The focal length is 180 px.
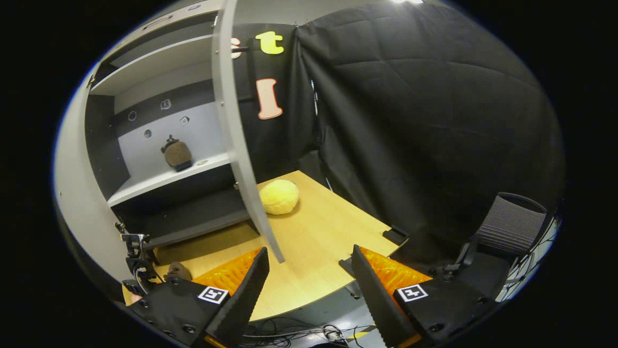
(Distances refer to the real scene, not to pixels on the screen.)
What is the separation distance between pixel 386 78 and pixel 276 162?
0.87m

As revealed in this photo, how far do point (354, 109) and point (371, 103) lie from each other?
0.422 ft

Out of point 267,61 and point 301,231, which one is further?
point 267,61

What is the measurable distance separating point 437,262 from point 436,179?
600 millimetres

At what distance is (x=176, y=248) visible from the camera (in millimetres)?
489

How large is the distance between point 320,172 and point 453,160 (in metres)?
0.85

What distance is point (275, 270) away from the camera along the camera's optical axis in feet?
1.44

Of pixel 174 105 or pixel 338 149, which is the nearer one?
pixel 174 105

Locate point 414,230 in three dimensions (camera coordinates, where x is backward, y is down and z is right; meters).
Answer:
(-0.803, 0.361, 0.606)

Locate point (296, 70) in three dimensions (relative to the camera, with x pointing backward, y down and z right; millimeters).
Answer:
(-1036, -847, -87)

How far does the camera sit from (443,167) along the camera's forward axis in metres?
0.61

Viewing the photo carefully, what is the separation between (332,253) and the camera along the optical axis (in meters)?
0.49

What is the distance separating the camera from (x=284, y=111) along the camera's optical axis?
42.45 inches

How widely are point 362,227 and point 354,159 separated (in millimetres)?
546

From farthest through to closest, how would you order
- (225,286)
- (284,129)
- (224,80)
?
(284,129) > (224,80) > (225,286)

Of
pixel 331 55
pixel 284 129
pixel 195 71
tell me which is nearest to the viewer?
pixel 195 71

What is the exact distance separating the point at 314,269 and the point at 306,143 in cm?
92.3

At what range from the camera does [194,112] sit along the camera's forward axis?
53.6 centimetres

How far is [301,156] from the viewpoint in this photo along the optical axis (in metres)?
1.20

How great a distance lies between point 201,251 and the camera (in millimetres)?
491

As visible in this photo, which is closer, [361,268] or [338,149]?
[361,268]

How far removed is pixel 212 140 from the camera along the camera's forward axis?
0.62 m

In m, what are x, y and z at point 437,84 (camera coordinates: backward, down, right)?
(-0.474, -0.434, 0.539)
